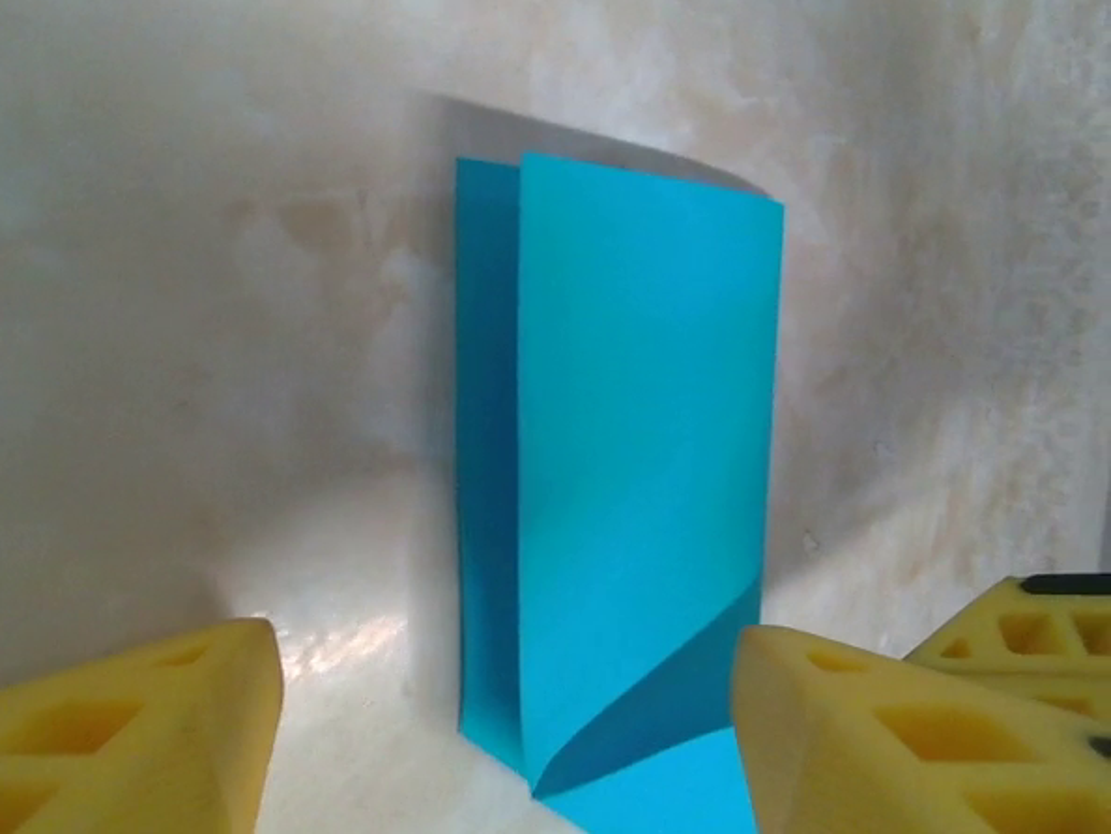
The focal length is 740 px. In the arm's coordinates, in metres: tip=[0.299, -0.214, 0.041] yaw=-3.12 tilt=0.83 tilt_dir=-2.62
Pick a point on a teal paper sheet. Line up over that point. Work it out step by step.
Teal paper sheet: pixel (577, 399)
Spot straight below the gripper: (384, 601)
Gap right in the picture ≈ 0.027 m
Gap up in the picture ≈ 0.030 m
Picture right, in the arm's axes = (cos(yaw), sin(yaw)) = (cos(-3.12), sin(-3.12)) = (-1.000, -0.022)
Picture up, in the arm's axes = (-sin(yaw), cos(yaw)) = (0.022, -1.000)
Move = gap right × picture right + gap up × picture up = 0.027 × (-1.000, -0.022) + 0.030 × (0.022, -1.000) = (-0.026, -0.031) m
Goal = tip + move = (0.299, -0.214) + (-0.026, -0.031) = (0.273, -0.245) m
Length of the move = √((-0.026)² + (-0.031)²) = 0.040 m
Already lined up (within 0.02 m)? 0.040 ≥ 0.02, so no
